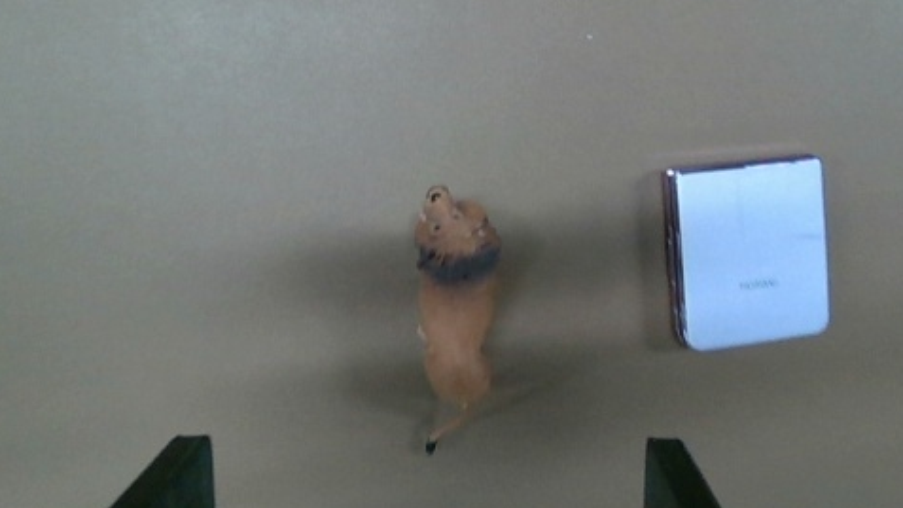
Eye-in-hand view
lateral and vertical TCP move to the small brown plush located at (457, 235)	right: 0.2 cm, up: 2.6 cm
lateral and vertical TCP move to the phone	right: 13.7 cm, up: 1.2 cm
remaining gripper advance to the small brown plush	13.9 cm
